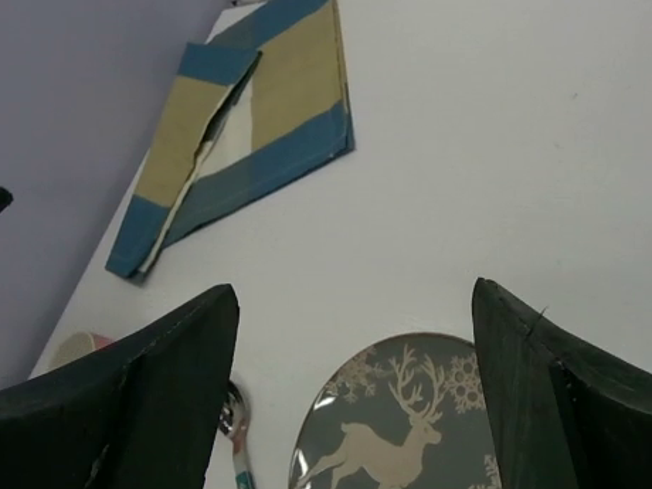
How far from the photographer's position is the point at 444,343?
0.426m

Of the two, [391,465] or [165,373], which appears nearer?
[165,373]

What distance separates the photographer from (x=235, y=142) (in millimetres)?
748

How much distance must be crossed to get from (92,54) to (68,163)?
0.535 feet

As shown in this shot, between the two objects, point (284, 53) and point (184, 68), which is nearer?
point (284, 53)

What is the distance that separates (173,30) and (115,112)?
0.550ft

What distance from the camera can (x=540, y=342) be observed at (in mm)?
96

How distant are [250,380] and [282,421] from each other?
6.3 cm

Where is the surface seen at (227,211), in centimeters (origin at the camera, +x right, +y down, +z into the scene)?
(-11.8, -4.0, 69.1)

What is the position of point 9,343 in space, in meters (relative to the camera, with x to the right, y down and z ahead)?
(-0.441, 0.138, 0.823)

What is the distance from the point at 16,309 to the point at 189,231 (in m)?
0.298

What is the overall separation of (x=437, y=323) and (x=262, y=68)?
19.32 inches

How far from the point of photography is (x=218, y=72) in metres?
0.828

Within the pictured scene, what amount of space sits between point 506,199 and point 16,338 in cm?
71.1

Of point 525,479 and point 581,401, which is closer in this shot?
point 581,401

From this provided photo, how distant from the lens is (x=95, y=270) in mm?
827

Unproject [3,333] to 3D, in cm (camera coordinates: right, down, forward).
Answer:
(-44.4, 12.3, 81.5)

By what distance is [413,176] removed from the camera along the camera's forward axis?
537 millimetres

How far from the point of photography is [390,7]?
678mm

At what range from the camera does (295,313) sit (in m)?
0.555

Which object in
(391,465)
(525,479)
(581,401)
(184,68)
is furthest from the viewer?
(184,68)

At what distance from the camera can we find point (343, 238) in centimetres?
55.8

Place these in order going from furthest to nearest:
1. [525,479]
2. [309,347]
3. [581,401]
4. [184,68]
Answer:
[184,68]
[309,347]
[525,479]
[581,401]
